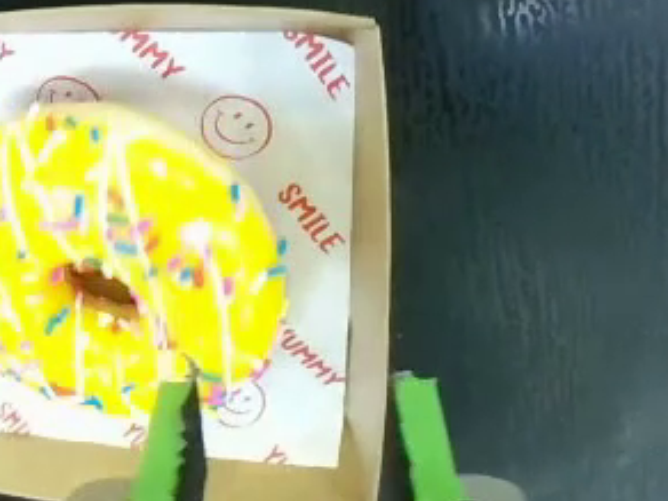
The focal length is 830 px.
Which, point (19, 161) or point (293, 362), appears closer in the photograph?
point (19, 161)

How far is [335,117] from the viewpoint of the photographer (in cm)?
19.2

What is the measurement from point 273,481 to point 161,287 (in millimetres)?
81

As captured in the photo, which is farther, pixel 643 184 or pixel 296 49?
pixel 643 184

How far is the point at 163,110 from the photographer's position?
190 millimetres

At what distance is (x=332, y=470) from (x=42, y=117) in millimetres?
130

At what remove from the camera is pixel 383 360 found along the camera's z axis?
0.715 feet

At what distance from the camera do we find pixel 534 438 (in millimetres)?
256

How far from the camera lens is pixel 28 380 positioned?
0.682ft

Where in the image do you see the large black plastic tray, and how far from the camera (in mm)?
(621, 94), 200 mm

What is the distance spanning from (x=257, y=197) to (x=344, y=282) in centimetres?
3.2

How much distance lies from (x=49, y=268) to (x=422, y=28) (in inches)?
4.20

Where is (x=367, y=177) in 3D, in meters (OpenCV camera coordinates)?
(0.008, -0.017, 0.197)

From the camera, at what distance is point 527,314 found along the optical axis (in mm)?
233

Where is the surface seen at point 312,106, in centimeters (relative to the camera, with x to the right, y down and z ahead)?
(-0.5, -3.3, 19.1)

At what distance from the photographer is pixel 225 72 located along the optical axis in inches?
7.36

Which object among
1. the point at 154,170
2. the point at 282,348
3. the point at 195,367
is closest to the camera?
the point at 154,170

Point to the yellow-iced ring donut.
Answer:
(110, 275)

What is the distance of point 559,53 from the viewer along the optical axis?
0.644ft
